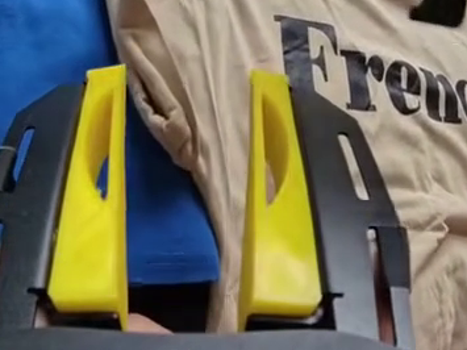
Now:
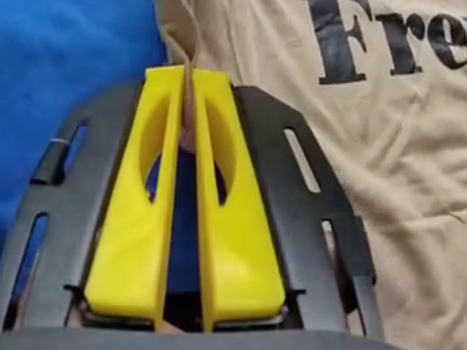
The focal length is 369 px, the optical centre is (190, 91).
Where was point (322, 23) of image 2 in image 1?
[291, 46]
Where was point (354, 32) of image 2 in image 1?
[319, 61]
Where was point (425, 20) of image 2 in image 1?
[385, 63]
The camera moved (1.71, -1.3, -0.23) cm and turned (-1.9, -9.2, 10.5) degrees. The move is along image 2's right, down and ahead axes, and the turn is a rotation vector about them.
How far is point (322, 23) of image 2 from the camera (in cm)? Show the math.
In image 1: (291, 46)
Lens distortion: too large to triangulate
Estimated depth ≈ 32.4 cm
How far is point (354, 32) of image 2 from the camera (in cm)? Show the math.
In image 1: (319, 61)
Lens distortion: too large to triangulate
Estimated depth ≈ 32.7 cm
